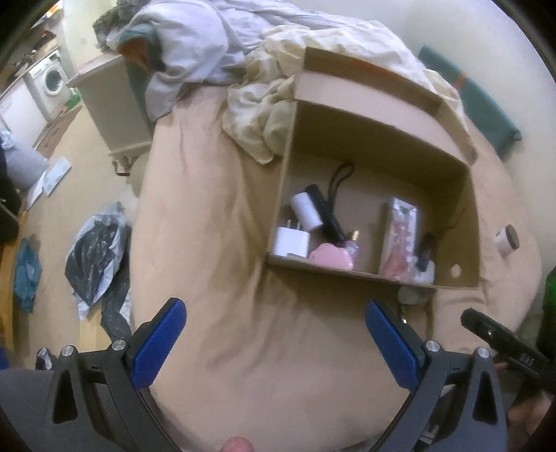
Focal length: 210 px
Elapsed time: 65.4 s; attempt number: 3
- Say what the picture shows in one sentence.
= A gripper with blue fingertips is held over a beige surface where an open cardboard box contains an assortment of small items.
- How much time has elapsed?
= 65.4 s
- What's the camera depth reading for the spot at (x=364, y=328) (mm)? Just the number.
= 238
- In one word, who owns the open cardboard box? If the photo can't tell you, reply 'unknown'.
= Unknown
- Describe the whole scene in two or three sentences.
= An open cardboard box holding several small items, including a white cube-shaped object and something pink, sits on a beige surface. Rumpled fabric lies behind it, and blue-tipped gripper fingers reach in from the bottom of the view. On the left is a floor with a plastic bag on it, and a front-loading washing machine is visible in the far corner.
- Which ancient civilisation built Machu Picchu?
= The Inca
